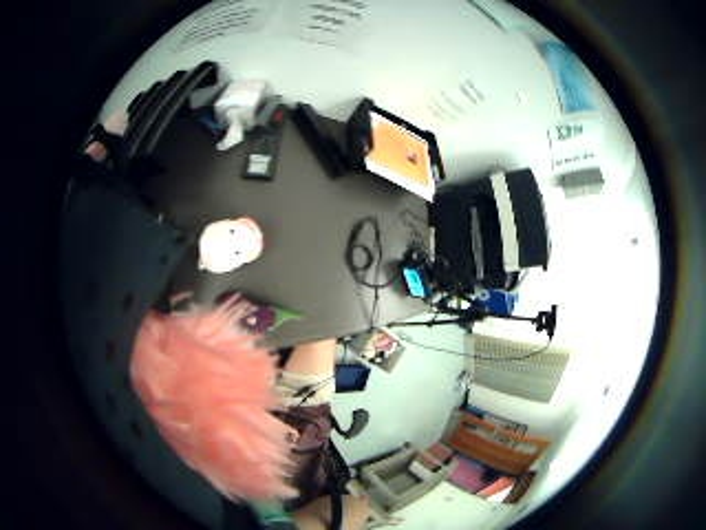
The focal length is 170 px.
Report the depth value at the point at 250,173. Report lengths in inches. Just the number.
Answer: 14
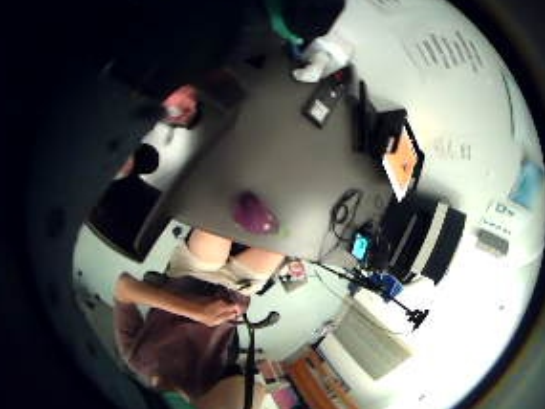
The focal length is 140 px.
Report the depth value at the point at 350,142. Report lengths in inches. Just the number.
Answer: 18
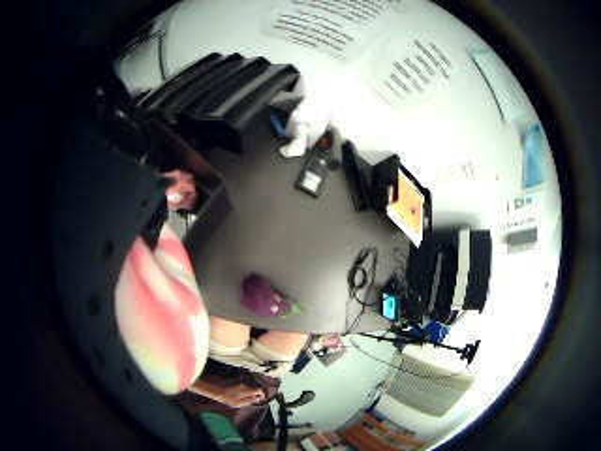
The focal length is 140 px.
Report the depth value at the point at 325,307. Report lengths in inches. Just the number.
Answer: 17
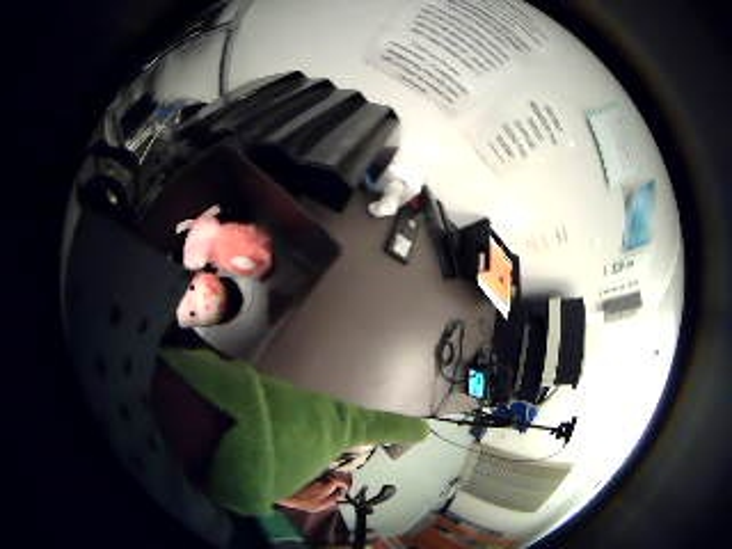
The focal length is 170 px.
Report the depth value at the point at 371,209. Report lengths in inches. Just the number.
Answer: 19
